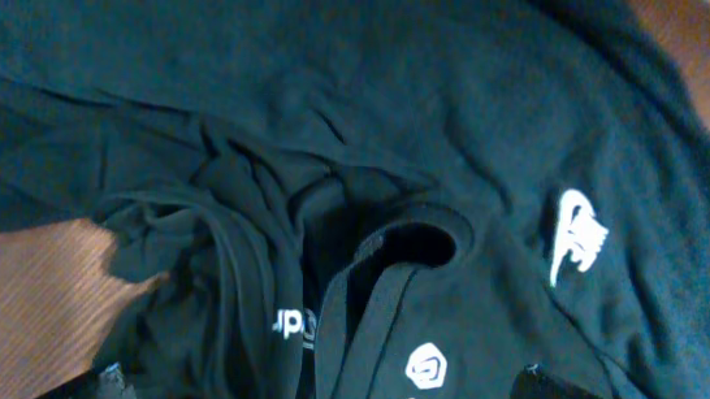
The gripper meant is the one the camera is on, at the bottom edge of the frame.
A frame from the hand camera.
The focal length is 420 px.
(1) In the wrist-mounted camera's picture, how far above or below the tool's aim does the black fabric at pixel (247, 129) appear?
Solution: up by 31 millimetres
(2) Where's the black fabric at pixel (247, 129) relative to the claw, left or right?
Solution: left
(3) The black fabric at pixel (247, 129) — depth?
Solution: 210 millimetres
